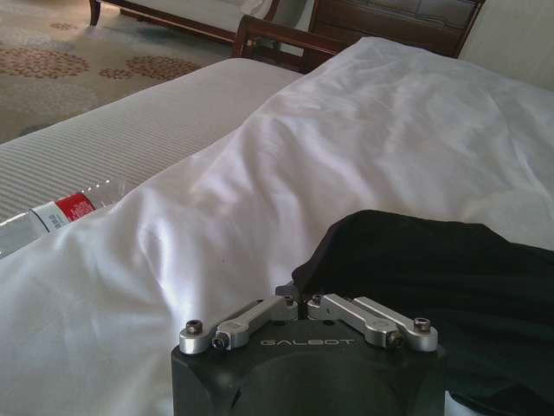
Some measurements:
Q1. Is the spot at pixel column 315, row 41 nearer to the point the photo was taken from than the spot at pixel column 42, row 53? Return a boolean.
A1. true

Q2. How far back from the lens is the spot at pixel column 420, row 32?
A2. 2.42 meters

Q3. the spot at pixel column 243, row 53 further from lens than the spot at pixel column 170, row 42
Return a boolean.
A3. false

Q4. How far away from the viewer does the spot at pixel column 115, row 238 sit?
A4. 0.23 meters

Q5. How far away from the viewer does the spot at pixel column 286, row 22 sit?
A5. 2.63 meters

